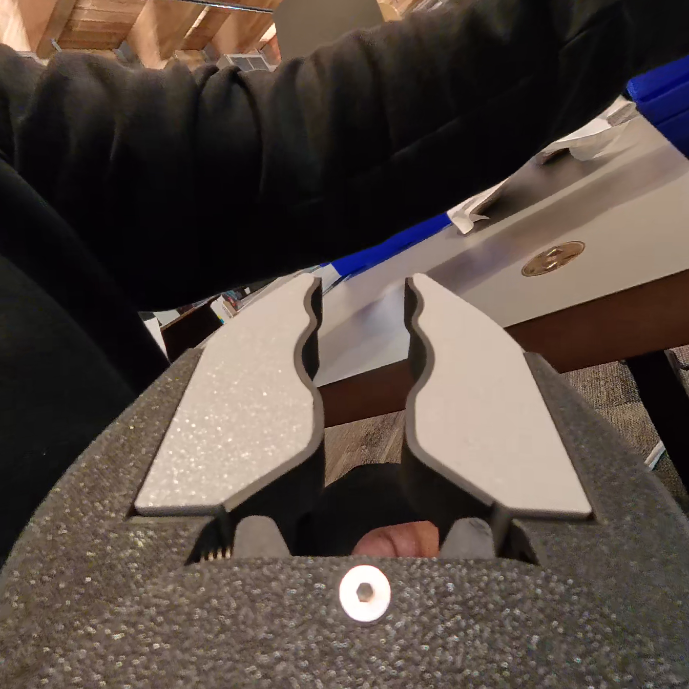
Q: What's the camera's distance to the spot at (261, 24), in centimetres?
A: 449.3 cm
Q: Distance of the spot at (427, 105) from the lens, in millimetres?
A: 250 mm
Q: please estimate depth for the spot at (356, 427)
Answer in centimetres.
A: 194.4 cm
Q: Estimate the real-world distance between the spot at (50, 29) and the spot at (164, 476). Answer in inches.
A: 166.0 in
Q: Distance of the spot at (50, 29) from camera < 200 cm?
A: no
